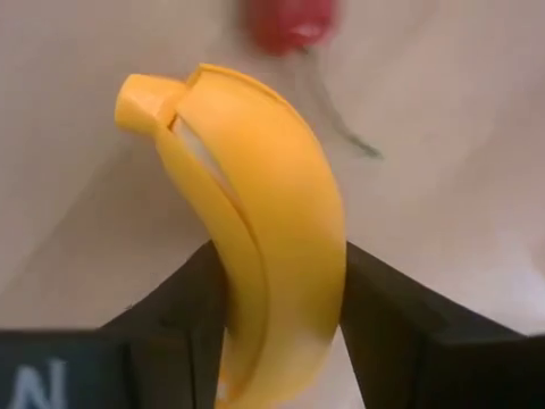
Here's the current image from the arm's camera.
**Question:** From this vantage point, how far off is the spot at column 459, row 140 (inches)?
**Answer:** ~5.5 in

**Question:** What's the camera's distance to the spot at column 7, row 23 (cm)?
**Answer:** ~8.4 cm

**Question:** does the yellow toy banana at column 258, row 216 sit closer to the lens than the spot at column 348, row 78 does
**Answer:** yes

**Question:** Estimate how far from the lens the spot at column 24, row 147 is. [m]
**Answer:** ~0.093 m

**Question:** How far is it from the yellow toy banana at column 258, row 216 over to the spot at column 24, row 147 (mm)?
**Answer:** ~70 mm

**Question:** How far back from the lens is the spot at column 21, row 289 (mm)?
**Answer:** ~103 mm

